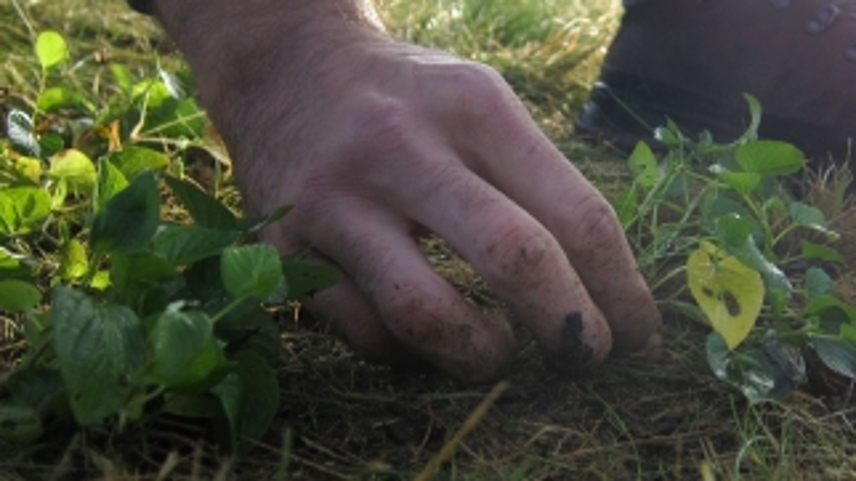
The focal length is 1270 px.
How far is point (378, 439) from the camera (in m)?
0.465
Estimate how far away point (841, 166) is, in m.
0.736
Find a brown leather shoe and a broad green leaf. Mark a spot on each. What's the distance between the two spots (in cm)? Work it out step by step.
Brown leather shoe: pixel (822, 102), depth ≈ 74.8 cm
Broad green leaf: pixel (97, 354), depth ≈ 40.2 cm
Difference across the image ≈ 30.5 cm
Depth difference = 74.8 - 40.2 = 34.6 cm
Distance = sqrt(difference across the image^2 + depth difference^2) = sqrt(30.5^2 + 34.6^2) = 46.1 cm
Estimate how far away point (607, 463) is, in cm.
46.2
